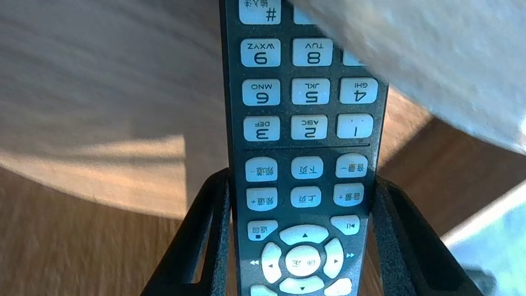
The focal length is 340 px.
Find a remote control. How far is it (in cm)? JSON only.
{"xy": [305, 98], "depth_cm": 10.8}
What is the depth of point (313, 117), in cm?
11.0
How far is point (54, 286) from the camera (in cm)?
15.6
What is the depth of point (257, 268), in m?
0.129
